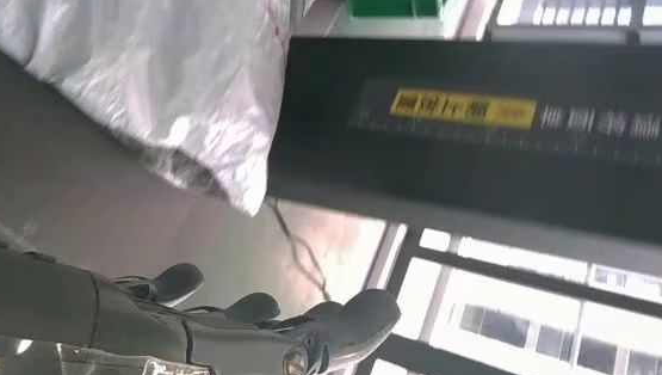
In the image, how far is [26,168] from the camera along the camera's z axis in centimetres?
23.7

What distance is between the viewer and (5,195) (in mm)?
230

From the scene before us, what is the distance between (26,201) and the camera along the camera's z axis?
0.24 m

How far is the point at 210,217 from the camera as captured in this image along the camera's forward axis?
1.221 ft

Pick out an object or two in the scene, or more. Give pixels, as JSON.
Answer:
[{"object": "package", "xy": [152, 26]}]

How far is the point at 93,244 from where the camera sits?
0.927ft

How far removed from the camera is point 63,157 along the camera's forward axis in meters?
0.25

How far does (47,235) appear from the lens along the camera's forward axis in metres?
0.25
